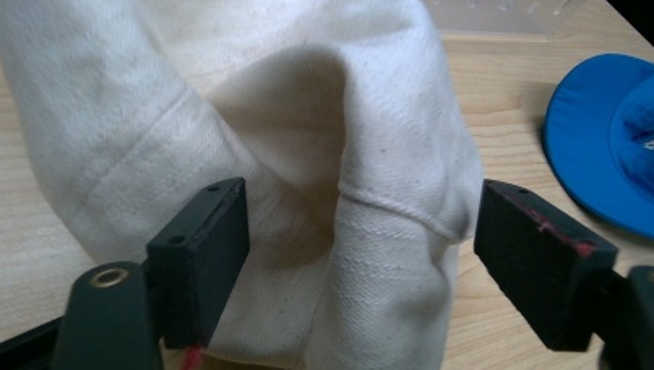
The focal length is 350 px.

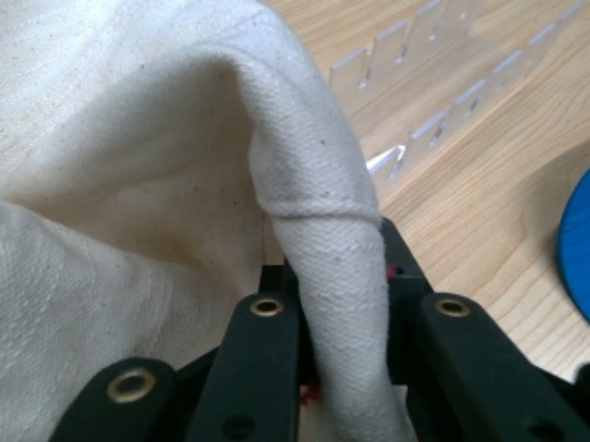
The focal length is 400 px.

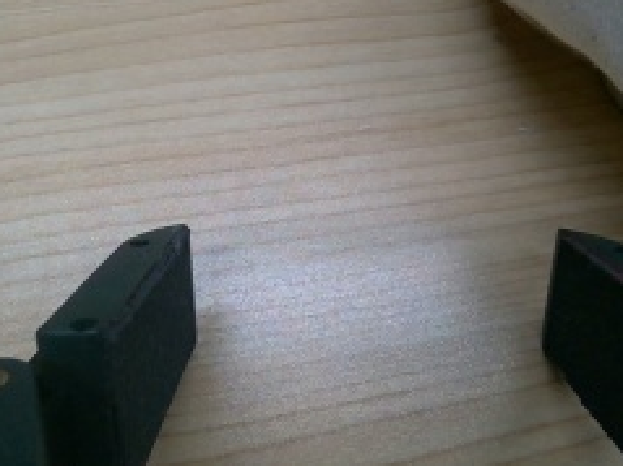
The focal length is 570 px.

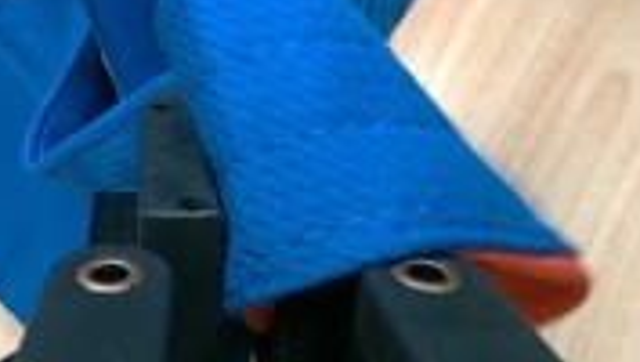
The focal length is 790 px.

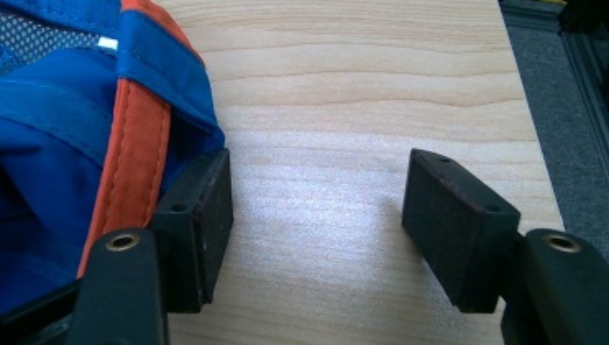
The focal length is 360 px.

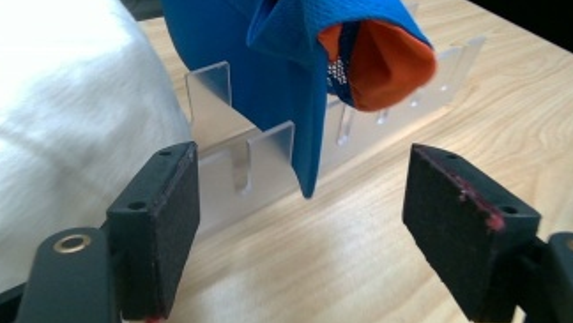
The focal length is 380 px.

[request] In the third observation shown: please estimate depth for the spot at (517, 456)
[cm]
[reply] 9.5
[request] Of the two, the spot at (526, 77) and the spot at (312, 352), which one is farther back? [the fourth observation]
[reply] spot at (526, 77)
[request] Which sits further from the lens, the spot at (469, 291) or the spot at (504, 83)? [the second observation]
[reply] spot at (504, 83)
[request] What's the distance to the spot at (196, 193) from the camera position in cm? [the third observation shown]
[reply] 11.8
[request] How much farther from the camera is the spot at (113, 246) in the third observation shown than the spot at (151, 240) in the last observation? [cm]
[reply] 4.3
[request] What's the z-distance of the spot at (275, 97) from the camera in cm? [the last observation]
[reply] 21.0
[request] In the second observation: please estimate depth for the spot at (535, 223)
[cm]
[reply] 27.5
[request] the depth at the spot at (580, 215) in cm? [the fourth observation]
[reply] 22.3
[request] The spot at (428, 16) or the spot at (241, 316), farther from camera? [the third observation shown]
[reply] spot at (428, 16)
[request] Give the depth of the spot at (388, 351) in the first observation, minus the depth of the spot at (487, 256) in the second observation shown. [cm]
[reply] -17.7
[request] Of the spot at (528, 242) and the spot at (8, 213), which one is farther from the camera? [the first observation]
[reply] spot at (8, 213)
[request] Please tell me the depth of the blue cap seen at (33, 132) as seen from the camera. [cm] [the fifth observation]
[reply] 7.3
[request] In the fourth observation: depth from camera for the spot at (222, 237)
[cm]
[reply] 8.0
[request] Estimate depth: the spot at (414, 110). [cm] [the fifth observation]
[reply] 13.3
